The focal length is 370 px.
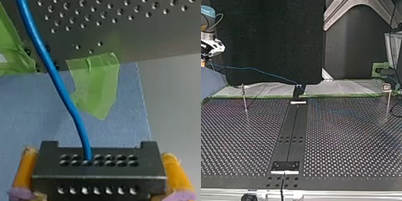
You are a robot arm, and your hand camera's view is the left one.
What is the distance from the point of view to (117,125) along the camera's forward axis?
2.249 feet

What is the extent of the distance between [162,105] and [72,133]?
0.174 m

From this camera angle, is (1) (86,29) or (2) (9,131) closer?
(1) (86,29)

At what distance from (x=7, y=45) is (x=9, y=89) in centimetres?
17.6

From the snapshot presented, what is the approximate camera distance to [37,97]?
0.665m

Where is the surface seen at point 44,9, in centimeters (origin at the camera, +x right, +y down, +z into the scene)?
(-6.7, -10.9, 44.3)

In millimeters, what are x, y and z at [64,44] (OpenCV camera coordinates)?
(-47, -73, 481)

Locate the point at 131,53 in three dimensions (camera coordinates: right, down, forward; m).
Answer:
(0.040, -0.060, 0.475)

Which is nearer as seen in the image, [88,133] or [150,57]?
[150,57]

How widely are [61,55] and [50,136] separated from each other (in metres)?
0.241

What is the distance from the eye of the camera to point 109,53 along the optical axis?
480mm

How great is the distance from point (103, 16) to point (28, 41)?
0.360 feet

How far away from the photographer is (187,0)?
40.7 cm

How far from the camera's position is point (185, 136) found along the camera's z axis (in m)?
0.696

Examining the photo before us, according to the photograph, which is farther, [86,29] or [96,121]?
[96,121]

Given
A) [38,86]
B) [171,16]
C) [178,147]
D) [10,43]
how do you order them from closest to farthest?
[171,16] → [10,43] → [38,86] → [178,147]

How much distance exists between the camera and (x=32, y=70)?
20.48 inches

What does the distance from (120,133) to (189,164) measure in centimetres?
15.3

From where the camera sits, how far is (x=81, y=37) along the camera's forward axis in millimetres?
468

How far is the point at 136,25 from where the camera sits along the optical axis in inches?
17.38

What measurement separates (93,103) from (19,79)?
0.716ft

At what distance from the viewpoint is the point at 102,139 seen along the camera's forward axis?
697mm

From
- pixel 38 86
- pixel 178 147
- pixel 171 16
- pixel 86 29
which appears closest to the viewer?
pixel 171 16
